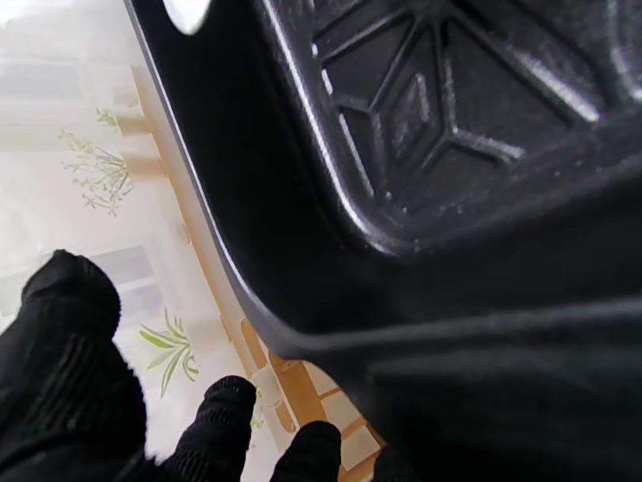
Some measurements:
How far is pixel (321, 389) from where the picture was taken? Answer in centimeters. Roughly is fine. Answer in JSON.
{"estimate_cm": 56}

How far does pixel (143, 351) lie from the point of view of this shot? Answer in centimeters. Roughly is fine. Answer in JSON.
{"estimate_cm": 41}

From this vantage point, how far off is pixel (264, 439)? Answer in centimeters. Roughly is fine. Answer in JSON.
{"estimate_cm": 47}

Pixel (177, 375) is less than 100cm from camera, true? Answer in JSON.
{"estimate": true}

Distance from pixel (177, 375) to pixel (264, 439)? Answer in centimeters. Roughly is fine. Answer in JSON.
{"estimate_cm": 13}

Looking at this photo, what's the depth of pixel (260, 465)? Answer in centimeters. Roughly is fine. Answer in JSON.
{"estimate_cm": 46}

